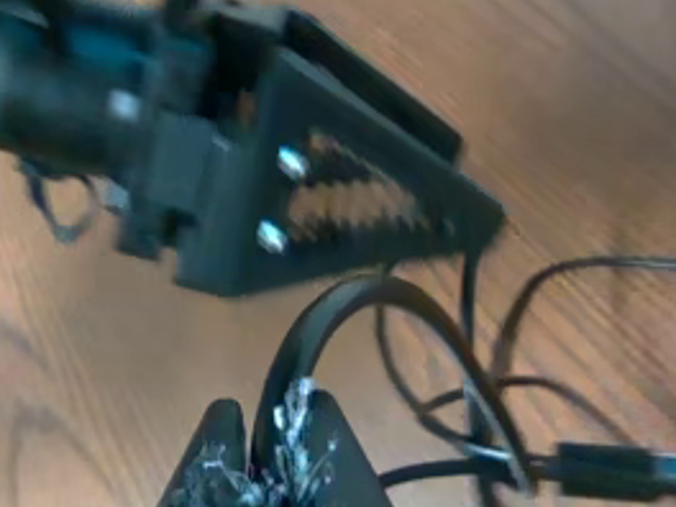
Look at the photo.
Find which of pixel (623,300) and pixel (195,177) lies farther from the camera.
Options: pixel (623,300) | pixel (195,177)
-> pixel (623,300)
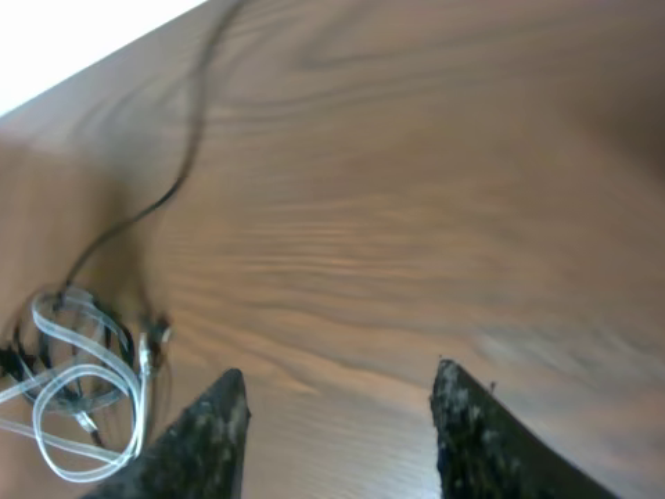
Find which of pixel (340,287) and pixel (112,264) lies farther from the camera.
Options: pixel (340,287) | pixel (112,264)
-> pixel (112,264)
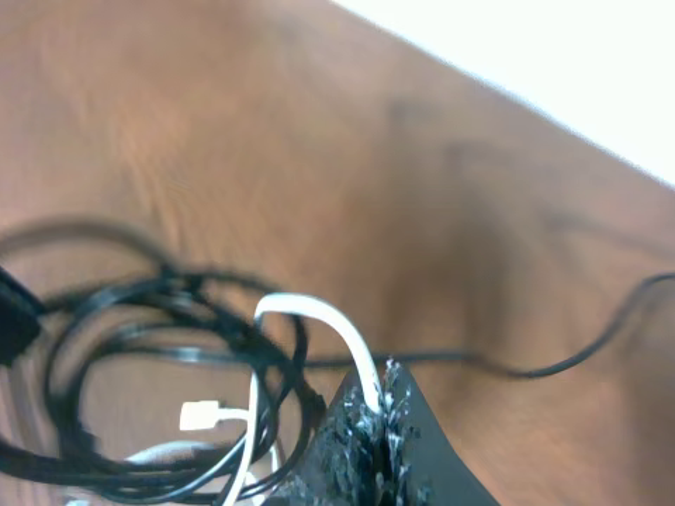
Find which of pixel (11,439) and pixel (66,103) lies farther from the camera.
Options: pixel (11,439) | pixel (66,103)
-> pixel (66,103)
